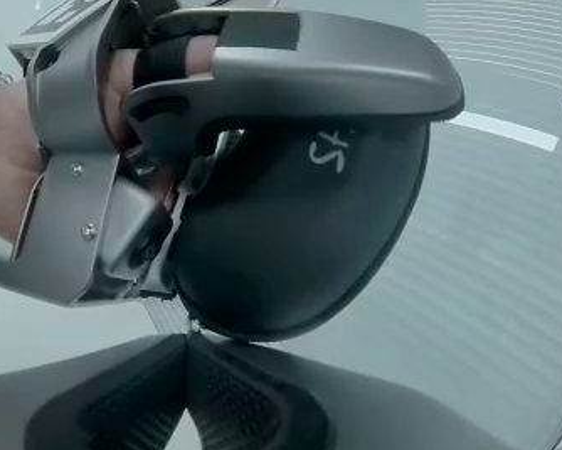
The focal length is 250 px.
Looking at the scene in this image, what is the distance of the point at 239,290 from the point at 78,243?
0.062 meters

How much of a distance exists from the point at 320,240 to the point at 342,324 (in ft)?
1.294

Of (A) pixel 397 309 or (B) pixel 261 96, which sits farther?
(A) pixel 397 309

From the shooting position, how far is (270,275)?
9.3 centimetres

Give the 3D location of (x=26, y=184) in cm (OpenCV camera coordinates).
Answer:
(-10.1, -1.6, 6.8)

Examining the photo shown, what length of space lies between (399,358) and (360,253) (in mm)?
378

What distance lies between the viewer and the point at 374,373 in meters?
0.392

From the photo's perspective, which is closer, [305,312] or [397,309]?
[305,312]

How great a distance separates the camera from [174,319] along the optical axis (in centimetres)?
66.0

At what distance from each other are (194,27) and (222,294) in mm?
109

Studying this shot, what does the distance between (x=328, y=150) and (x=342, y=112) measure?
0.014 metres

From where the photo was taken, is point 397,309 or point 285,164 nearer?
point 285,164

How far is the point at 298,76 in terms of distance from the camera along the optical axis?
3.04 inches

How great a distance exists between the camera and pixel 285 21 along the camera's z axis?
79 millimetres

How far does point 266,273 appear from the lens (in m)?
0.093

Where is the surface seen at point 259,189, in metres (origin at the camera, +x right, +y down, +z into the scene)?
(-0.007, -0.013, 0.094)

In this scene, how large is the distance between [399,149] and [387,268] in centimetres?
37.7

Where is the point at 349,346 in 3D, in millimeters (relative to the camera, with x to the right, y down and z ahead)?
(120, 196, 423)

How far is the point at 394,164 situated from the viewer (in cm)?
9.5

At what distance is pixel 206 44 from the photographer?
7.9cm

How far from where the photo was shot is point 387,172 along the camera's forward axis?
9.5 centimetres
